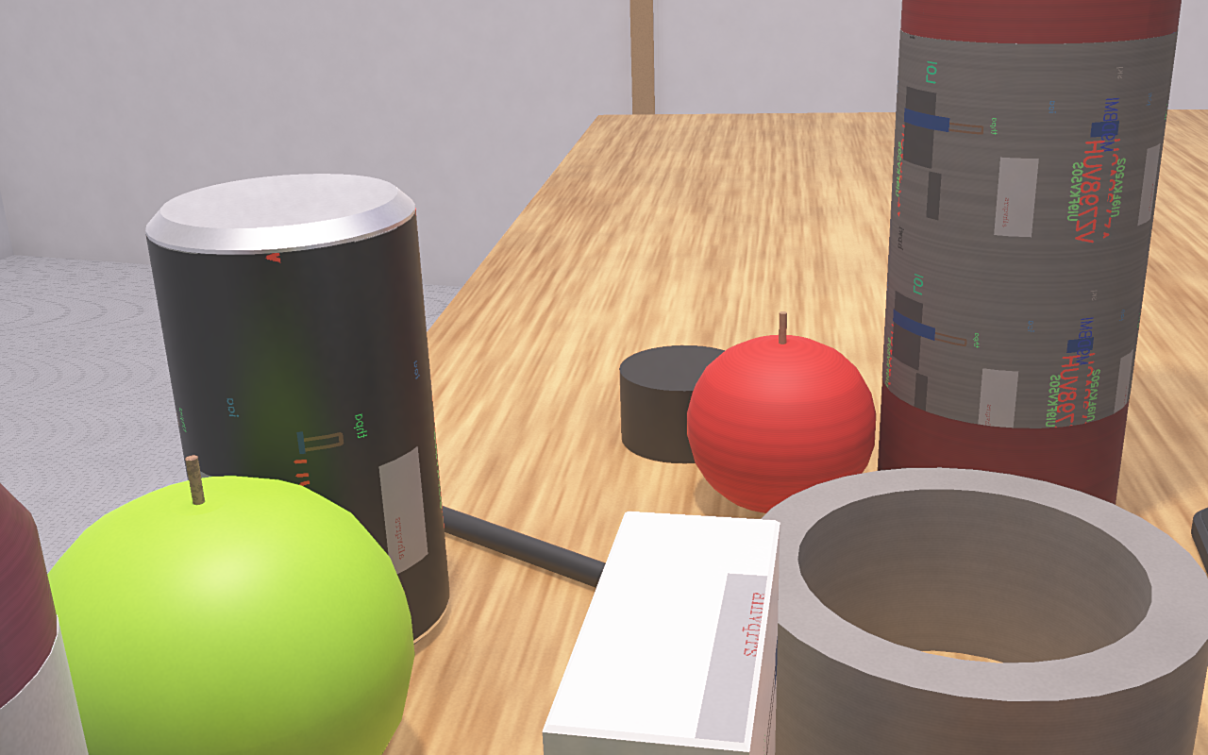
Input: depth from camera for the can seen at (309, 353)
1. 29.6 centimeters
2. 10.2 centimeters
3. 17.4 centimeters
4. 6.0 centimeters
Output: 1.
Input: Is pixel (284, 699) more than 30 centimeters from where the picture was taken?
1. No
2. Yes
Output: 1.
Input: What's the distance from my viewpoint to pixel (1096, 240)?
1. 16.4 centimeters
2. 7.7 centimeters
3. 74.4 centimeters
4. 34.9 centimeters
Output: 4.
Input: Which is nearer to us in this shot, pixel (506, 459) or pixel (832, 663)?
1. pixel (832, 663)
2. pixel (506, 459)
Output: 1.
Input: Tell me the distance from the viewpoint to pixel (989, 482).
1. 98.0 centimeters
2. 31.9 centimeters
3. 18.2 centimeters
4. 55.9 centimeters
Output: 2.
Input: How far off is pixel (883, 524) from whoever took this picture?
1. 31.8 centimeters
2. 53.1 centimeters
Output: 1.
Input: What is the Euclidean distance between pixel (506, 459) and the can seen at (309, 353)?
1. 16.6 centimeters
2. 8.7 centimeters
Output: 1.
